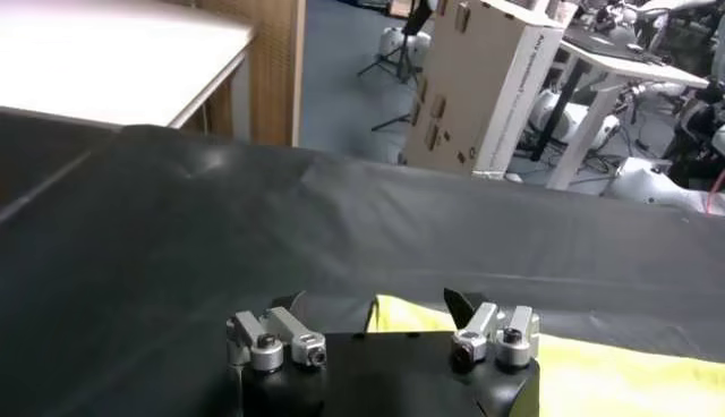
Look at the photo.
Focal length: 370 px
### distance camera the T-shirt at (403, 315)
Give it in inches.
The T-shirt at (403, 315) sits about 10.1 in away.

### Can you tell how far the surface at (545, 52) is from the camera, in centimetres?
Approximately 94.2 cm.

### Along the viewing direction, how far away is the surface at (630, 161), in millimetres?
2000 mm or so.

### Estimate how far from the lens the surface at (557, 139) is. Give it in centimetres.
Approximately 262.7 cm.

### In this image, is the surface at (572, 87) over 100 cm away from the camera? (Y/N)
Y.

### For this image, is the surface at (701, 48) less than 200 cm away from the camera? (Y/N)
N.

